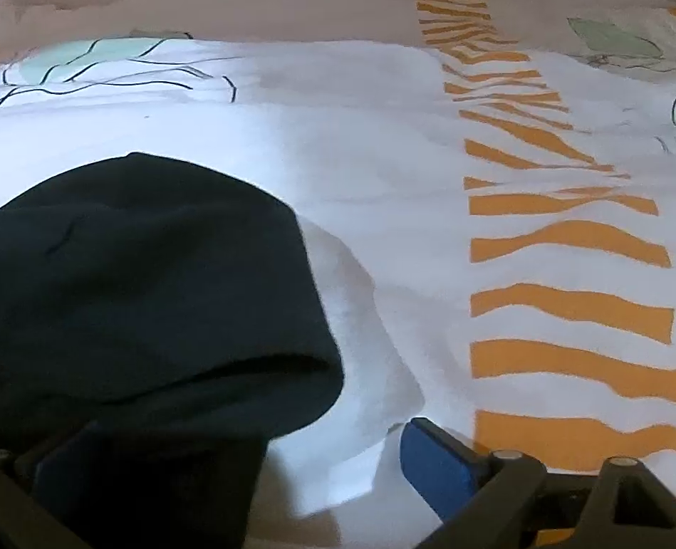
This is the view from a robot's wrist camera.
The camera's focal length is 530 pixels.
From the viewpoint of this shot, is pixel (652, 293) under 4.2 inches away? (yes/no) no
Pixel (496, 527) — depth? 69 millimeters from the camera.
